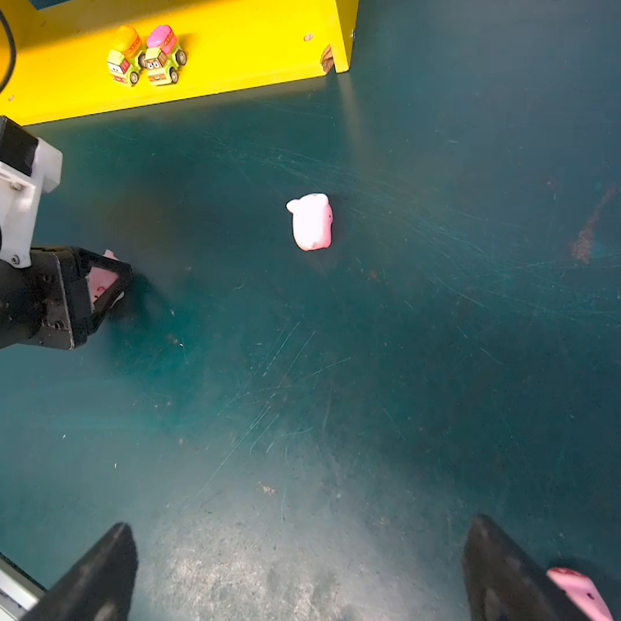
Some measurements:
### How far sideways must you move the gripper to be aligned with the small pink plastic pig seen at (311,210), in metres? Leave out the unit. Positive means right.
+0.020

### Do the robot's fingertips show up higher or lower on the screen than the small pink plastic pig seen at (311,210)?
lower

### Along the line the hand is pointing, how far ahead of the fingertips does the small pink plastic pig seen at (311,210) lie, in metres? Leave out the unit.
0.239

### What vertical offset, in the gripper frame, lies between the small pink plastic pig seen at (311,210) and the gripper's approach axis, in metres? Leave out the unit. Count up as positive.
+0.024

